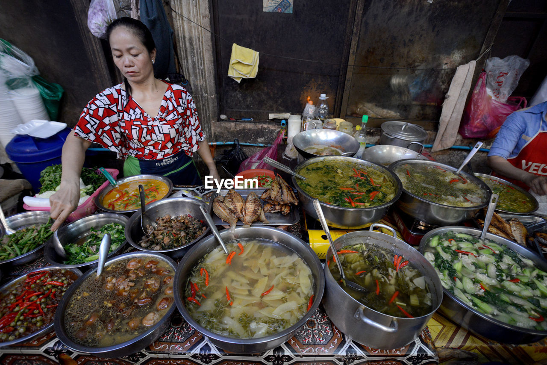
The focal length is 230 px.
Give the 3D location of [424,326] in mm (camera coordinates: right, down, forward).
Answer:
(818, 783, 1267)

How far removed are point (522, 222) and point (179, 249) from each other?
10.5ft

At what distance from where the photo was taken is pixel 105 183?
2.91m

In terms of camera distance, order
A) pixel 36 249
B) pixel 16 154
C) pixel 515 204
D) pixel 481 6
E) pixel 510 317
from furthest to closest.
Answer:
pixel 481 6
pixel 16 154
pixel 515 204
pixel 36 249
pixel 510 317

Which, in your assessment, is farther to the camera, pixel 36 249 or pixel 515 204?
pixel 515 204

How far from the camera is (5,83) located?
14.2 feet

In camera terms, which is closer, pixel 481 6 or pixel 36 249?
pixel 36 249

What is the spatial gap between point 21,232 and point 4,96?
3.92m

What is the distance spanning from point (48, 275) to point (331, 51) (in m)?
5.92

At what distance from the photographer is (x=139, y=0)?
410 cm

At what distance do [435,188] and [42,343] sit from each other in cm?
337

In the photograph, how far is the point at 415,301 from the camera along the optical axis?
1501 millimetres

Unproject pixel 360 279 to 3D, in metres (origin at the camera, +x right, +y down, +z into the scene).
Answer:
(0.61, 0.68, 1.63)

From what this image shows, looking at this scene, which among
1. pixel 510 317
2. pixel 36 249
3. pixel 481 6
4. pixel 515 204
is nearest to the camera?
pixel 510 317

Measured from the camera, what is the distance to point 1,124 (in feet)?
14.6

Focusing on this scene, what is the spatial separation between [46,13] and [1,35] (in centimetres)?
110

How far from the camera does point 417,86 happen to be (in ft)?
18.2

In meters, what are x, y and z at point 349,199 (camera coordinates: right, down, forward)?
(0.72, 0.16, 2.21)

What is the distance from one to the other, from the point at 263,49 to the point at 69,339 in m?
5.66

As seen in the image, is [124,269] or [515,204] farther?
[515,204]

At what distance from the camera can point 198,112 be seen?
5.66 meters

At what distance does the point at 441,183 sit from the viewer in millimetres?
2469

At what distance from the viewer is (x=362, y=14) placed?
487 centimetres
